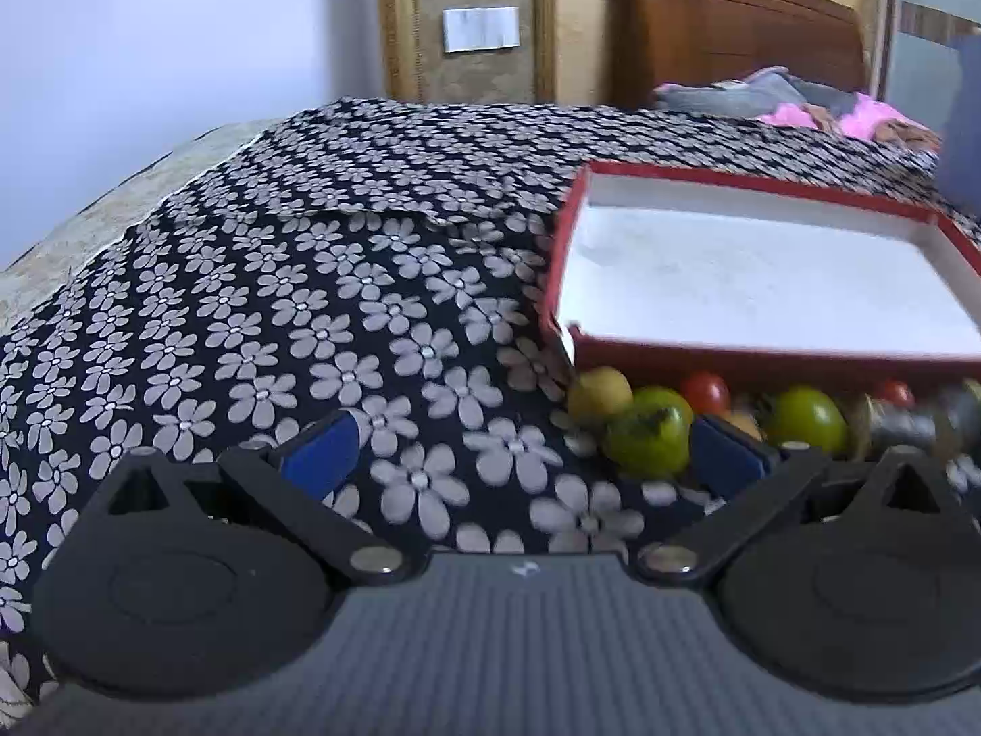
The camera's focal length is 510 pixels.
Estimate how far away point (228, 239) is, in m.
0.341
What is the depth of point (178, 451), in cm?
17.1
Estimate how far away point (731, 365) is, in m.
0.203
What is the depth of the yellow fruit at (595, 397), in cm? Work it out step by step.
Actual size ≈ 2.7 cm
Endpoints: (570, 416), (624, 376)
Size in pixels = sqrt((624 - 570)^2 + (416 - 376)^2) = 67 px
Distance = focal length * actual size / size in pixels = 510 * 2.7 / 67 = 20.6 cm
